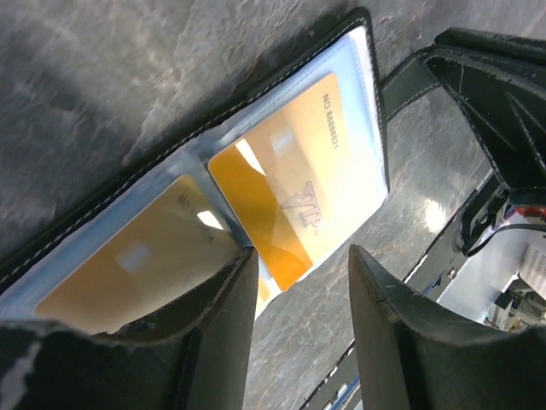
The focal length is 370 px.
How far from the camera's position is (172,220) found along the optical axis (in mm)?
114

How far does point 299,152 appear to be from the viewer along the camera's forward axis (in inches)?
5.20

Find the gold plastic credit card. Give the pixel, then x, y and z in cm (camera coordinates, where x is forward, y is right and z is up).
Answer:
[297, 188], at (14.1, 1.0, 0.6)

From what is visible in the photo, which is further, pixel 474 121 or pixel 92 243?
pixel 474 121

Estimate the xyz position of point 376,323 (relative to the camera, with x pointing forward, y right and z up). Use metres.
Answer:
(0.084, 0.024, -0.028)

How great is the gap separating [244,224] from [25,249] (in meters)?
0.063

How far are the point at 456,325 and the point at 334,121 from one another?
8.8 centimetres

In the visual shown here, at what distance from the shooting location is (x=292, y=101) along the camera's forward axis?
0.120 meters

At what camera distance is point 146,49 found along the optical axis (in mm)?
97

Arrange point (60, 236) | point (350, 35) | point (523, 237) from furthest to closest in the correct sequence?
point (523, 237) → point (350, 35) → point (60, 236)

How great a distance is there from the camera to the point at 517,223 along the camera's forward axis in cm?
39.6

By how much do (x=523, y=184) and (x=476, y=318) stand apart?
1.984ft

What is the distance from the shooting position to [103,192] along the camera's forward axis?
106mm

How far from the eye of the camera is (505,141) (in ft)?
0.542

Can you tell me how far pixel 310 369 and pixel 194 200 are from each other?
195 mm

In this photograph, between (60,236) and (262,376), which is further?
(262,376)

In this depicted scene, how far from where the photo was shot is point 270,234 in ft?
0.472

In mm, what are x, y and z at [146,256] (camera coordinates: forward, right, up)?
(114, -38, -15)
